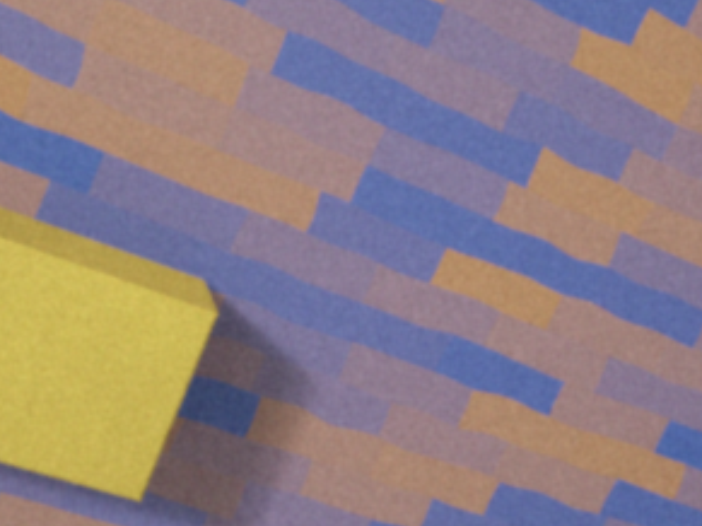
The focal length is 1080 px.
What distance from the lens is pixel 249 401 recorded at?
0.280 metres

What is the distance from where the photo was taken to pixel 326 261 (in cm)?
27.6

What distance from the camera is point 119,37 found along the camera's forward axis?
25.3 cm

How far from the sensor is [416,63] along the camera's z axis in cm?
27.0

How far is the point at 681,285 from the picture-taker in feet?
0.988

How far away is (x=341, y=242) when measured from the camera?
276 mm

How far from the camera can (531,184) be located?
28.4cm

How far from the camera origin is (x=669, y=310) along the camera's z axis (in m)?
0.302

